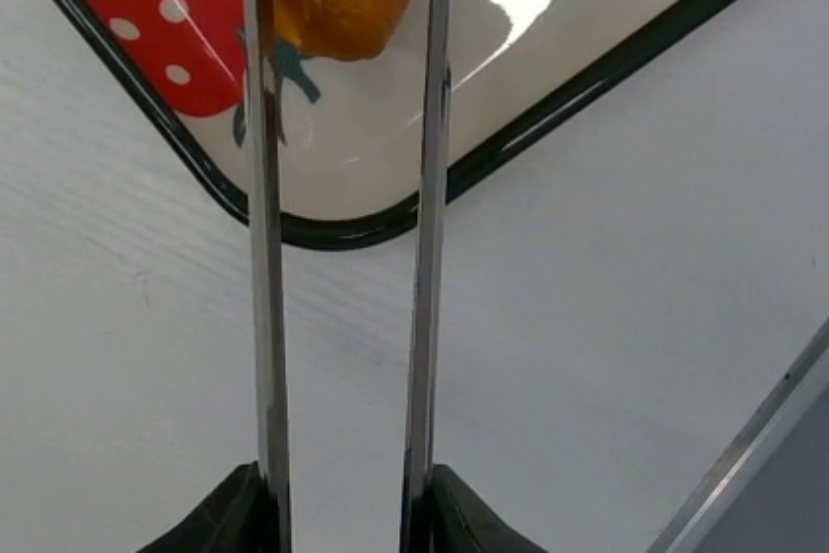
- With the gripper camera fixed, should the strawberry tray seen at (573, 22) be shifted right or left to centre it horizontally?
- Left
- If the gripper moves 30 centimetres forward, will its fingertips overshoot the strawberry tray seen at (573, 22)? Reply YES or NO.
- YES
